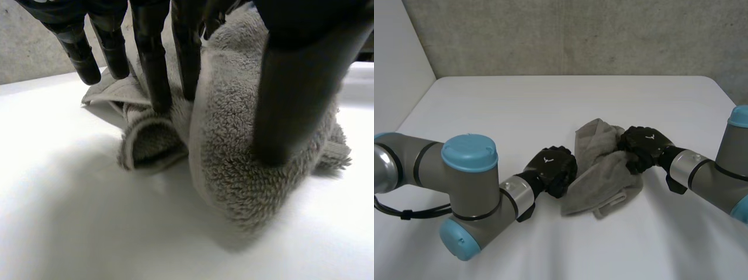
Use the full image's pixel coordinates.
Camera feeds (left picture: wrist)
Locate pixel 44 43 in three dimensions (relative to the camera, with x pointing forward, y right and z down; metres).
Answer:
(0.577, -0.363, -0.250)

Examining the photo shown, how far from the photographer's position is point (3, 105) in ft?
1.30

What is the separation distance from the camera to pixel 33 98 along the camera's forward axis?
42.4 centimetres

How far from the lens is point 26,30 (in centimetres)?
54.4

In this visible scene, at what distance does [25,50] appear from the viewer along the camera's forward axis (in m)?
0.55

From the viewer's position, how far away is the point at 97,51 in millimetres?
678

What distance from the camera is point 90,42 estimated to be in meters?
0.66

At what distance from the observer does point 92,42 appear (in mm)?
661

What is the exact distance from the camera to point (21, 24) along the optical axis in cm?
53.3

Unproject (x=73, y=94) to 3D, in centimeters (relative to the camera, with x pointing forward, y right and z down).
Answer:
(43.2, -21.5, -9.1)

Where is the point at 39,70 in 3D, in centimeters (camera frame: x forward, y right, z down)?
(58.3, -38.1, -18.4)

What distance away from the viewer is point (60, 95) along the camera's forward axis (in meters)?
0.42
